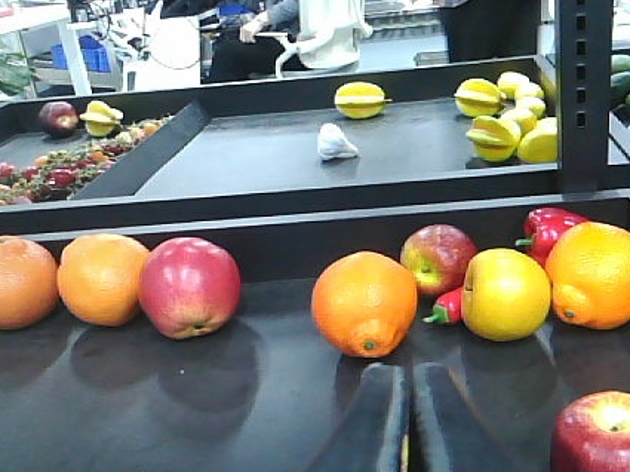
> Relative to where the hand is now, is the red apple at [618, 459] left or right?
right
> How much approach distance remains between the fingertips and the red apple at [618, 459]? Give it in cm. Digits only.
25.2
